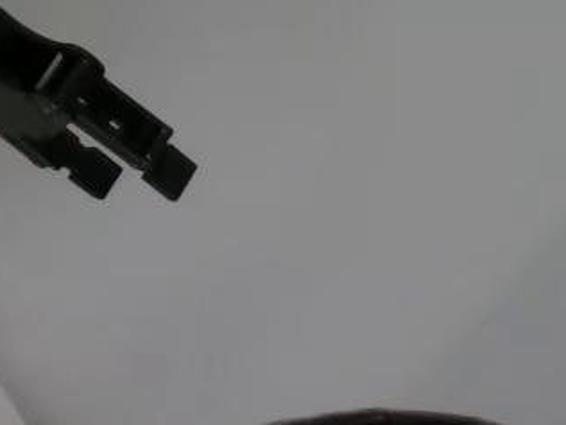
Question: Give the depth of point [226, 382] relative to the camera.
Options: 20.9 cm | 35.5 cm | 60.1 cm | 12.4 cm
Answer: 60.1 cm

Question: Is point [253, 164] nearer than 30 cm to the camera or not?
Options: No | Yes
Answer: No

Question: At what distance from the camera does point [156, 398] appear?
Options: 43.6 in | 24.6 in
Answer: 24.6 in

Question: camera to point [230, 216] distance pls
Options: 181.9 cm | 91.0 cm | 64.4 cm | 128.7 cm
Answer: 64.4 cm

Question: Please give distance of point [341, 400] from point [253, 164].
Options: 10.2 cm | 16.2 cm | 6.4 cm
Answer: 16.2 cm

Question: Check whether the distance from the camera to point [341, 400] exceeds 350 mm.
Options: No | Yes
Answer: Yes

